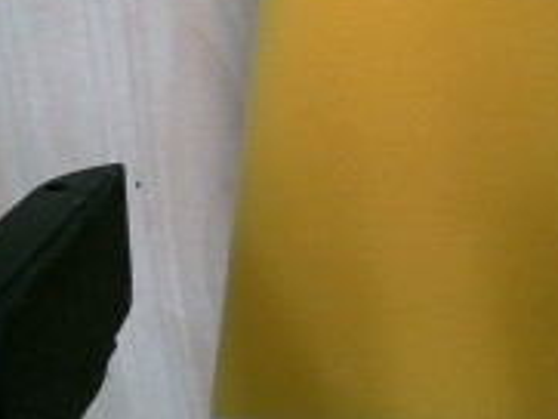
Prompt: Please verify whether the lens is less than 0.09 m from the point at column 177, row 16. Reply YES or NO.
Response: NO

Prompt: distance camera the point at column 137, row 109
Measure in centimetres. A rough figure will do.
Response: Roughly 16 cm from the viewpoint.

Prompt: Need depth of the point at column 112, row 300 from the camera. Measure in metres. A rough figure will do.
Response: 0.09 m.

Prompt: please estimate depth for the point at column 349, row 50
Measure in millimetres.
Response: Somewhere near 119 mm.

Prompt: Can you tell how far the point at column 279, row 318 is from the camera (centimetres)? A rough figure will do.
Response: About 12 cm.

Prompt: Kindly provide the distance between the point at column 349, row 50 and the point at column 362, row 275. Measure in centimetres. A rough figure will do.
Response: About 4 cm, straight-line.

